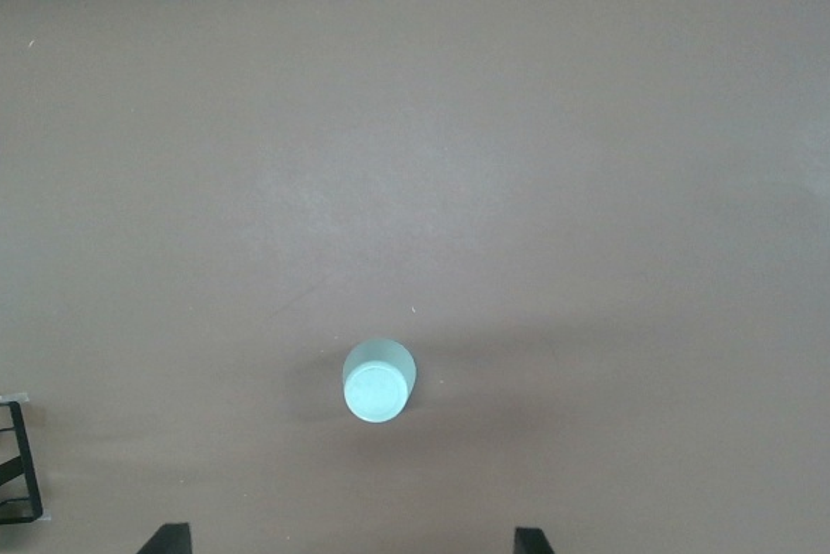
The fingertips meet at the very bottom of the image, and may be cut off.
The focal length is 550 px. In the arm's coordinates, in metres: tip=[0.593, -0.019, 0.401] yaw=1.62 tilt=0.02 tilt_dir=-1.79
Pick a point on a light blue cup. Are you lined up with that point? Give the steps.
Light blue cup: pixel (380, 368)
Spot straight below the gripper: (385, 369)
Offset right in the picture ≈ -0.004 m
Offset up in the picture ≈ 0.001 m
Picture right, in the arm's axes = (cos(yaw), sin(yaw)) = (cos(1.62), sin(1.62)) = (-0.049, 0.999)
Picture up, in the arm's axes = (-sin(yaw), cos(yaw)) = (-0.999, -0.049)
Move = offset right · picture right + offset up · picture up = -0.004 · (-0.049, 0.999) + 0.001 · (-0.999, -0.049) = (-0.001, -0.004) m
New position = tip + move = (0.593, -0.019) + (-0.001, -0.004) = (0.592, -0.023) m
Distance to move = √((-0.001)² + (-0.004)²) = 0.004 m
Lined up (within 0.02 m)? 0.004 < 0.02, so yes
